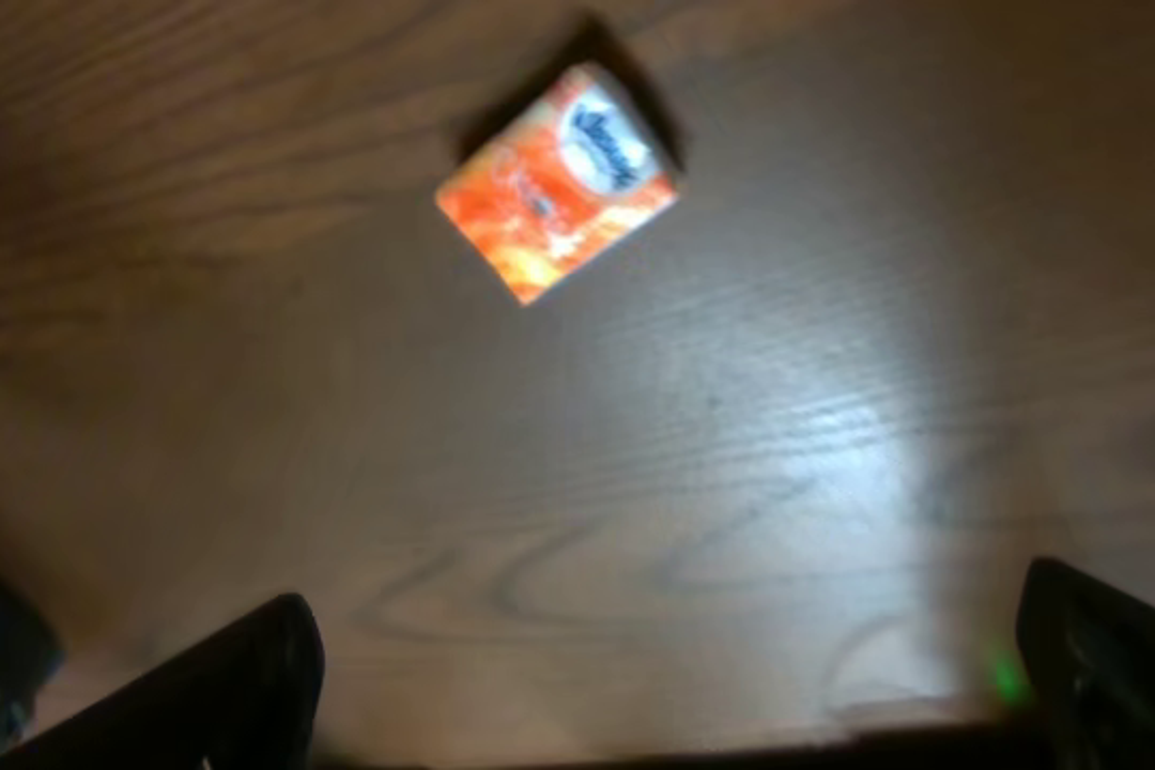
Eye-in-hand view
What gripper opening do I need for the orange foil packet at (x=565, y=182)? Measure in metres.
0.05 metres.
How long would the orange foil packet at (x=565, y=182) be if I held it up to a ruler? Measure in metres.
0.07 metres.
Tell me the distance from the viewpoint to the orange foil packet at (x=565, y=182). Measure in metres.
0.24 metres.
